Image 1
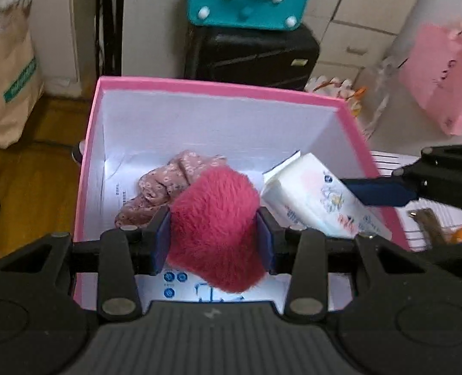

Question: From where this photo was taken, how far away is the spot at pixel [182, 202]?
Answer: Roughly 148 mm from the viewpoint.

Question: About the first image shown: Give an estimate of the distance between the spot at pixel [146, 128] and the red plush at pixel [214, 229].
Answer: About 136 mm, straight-line.

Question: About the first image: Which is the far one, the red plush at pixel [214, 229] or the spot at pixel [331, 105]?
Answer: the spot at pixel [331, 105]

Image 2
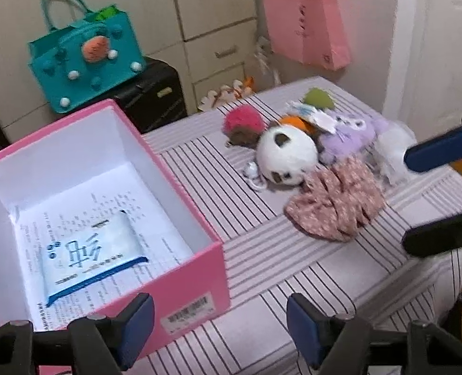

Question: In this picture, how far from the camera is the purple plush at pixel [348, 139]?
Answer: I'd say 447 mm.

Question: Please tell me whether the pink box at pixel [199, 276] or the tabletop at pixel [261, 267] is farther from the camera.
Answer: The tabletop is more distant.

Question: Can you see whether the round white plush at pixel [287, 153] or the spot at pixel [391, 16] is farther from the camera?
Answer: The spot at pixel [391, 16], by depth.

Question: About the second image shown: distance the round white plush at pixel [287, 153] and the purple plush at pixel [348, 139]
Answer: roughly 108 mm

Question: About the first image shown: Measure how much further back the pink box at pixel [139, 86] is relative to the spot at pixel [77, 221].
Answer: 65 mm behind.

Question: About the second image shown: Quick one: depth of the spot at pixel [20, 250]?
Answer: Close to 386 mm.

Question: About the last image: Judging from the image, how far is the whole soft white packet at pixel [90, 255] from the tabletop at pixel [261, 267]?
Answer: Estimated: 185 mm.

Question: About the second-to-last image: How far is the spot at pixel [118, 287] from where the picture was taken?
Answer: 69 mm.

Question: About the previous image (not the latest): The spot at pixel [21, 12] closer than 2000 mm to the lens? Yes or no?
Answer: Yes

